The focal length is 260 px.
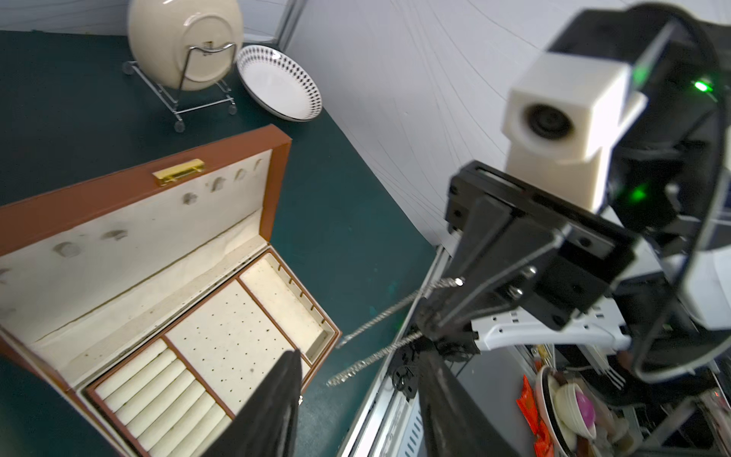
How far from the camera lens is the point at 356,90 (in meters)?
0.703

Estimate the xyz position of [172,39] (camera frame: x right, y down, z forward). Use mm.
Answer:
(-253, -228, 341)

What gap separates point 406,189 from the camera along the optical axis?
2.425 feet

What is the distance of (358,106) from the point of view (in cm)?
71.8

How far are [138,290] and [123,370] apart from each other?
71 mm

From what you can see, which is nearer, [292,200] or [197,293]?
[197,293]

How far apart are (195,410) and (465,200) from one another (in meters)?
0.309

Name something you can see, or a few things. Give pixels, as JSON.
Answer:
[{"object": "chain", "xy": [372, 323]}]

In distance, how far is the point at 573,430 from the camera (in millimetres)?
631

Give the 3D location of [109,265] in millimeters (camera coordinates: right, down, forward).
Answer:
(-196, 32, 199)

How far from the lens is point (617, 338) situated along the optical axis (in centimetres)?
31.0

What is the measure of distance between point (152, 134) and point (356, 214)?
39.3 cm

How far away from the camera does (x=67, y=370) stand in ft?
0.715

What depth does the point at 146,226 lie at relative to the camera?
204 mm

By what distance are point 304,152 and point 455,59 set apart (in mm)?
384

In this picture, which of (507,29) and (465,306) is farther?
(507,29)

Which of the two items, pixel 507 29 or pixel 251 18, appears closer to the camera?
pixel 507 29

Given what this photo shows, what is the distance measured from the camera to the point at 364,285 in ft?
1.728
